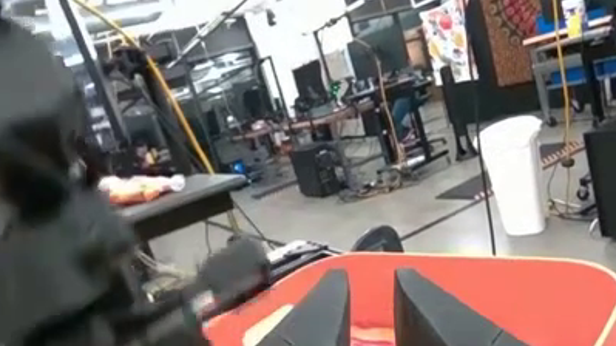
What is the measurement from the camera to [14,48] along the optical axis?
21.5 cm

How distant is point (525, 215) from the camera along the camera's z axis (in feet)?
8.711

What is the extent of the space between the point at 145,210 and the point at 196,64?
4528 millimetres

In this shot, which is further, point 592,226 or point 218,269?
point 592,226

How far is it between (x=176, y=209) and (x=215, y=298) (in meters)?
0.868

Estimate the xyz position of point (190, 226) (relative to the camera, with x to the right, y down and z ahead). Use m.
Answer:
(-0.265, 0.122, 1.146)

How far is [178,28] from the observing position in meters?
4.988

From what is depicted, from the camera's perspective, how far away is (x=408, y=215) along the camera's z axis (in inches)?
134.17

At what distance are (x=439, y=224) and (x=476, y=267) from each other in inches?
112.67

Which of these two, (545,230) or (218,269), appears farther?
(545,230)

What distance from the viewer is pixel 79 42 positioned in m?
1.082

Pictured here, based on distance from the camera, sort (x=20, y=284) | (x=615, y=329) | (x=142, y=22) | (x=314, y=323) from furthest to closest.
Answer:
(x=142, y=22) → (x=615, y=329) → (x=20, y=284) → (x=314, y=323)

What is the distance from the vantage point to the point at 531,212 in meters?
2.637

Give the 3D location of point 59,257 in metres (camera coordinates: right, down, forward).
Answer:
(-0.097, 0.033, 0.198)

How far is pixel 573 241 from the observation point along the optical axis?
93.47 inches

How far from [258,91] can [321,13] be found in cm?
106.2

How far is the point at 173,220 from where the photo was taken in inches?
42.26

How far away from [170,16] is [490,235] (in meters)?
3.717

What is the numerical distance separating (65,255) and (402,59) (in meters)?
4.363

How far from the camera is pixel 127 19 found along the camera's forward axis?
4865mm

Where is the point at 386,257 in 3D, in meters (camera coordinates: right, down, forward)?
(0.069, 0.073, 0.429)

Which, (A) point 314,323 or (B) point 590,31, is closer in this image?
(A) point 314,323

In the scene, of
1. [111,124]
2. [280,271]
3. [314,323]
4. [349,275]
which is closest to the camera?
[314,323]
